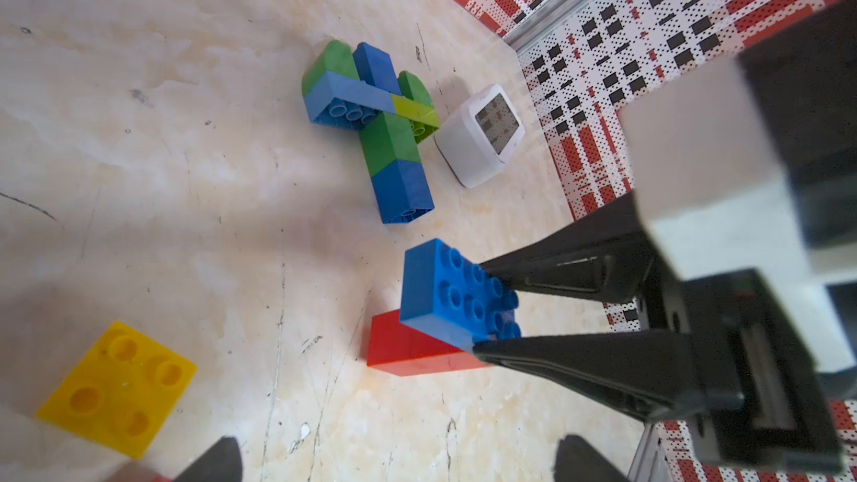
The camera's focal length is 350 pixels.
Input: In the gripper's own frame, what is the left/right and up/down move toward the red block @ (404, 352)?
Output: You'd move 0.2 in to the right and 2.0 in down.
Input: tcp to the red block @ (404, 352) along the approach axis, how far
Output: 3.8 in from the fingertips.
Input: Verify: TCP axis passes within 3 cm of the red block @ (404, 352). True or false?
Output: false
